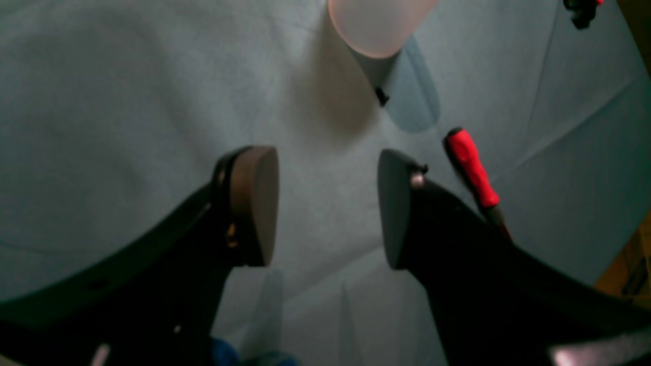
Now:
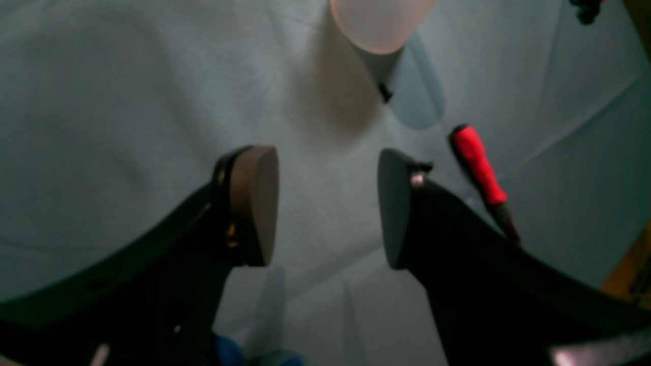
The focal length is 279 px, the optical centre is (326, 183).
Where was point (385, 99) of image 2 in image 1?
[382, 103]
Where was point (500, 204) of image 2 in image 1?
[493, 206]
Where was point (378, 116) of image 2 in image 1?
[375, 119]
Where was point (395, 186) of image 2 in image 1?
on the gripper
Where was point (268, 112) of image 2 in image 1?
[265, 115]
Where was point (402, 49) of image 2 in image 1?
[398, 53]
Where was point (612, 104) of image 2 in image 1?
[605, 109]
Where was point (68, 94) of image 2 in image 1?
[66, 96]
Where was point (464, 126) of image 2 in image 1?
[458, 129]
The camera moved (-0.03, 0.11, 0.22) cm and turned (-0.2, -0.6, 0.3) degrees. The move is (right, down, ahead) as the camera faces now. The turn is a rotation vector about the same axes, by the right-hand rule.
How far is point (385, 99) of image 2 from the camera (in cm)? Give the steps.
In image 1: (382, 103)
Lens distortion: small
Corrected for the turn = (382, 103) rotated by (0.2, 0.6, -0.3) degrees = (385, 101)
Shift in y = 101 - 99 = 2 px, too small to triangulate
Depth by eye ~ 25.1 cm
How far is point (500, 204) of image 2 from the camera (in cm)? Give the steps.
In image 1: (493, 206)
Lens distortion: small
Corrected for the turn = (493, 206) rotated by (0.2, 0.6, -0.3) degrees = (497, 204)
Shift in x = 497 - 500 = -3 px, too small to triangulate
Depth by eye ~ 26.8 cm
